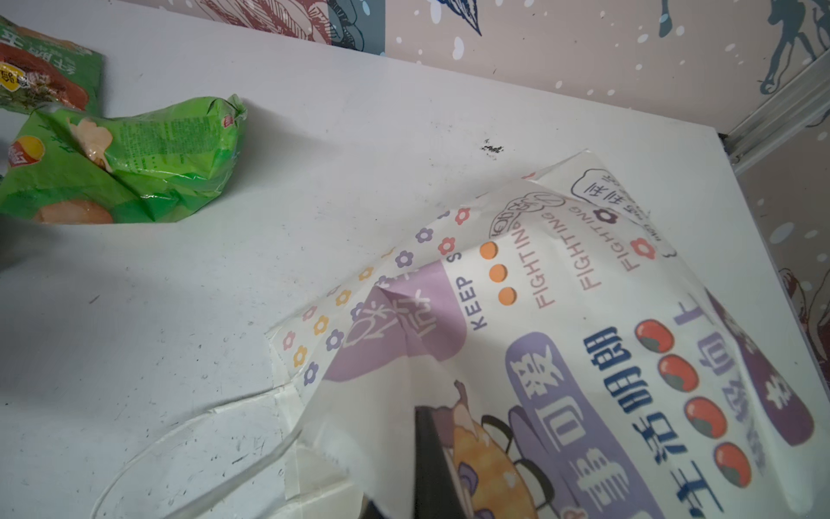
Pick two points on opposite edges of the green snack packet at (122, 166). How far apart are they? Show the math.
Physical size ≈ 8.6 cm
Edges: (120, 117), (126, 222)
Size in the image = √((126 - 120)² + (222 - 117)²) = 105 px
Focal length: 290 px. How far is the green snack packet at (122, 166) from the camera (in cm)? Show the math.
Depth = focal length · physical size / size in the image = 290 · 8.6 / 105 = 23.8 cm
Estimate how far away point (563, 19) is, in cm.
39.0
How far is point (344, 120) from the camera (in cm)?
38.2
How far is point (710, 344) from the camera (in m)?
0.136
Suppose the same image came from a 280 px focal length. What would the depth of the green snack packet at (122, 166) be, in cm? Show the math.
Depth = focal length · physical size / size in the image = 280 · 8.6 / 105 = 22.9 cm
